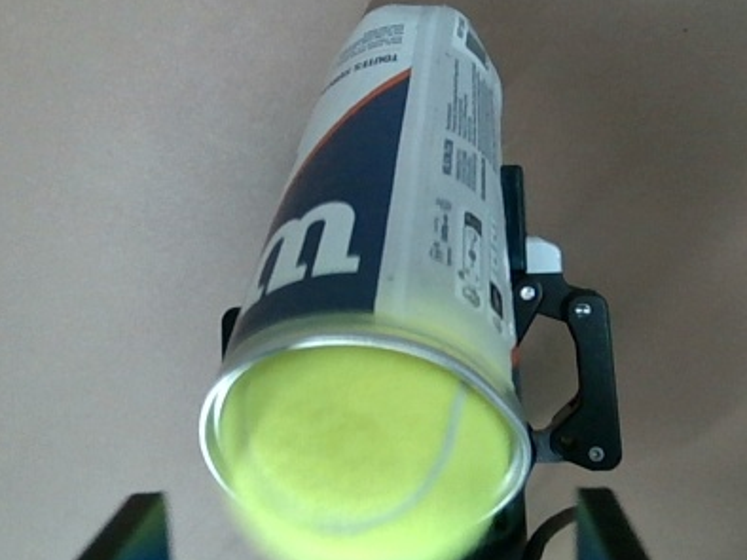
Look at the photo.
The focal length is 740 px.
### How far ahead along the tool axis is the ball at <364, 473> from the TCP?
0.5 centimetres

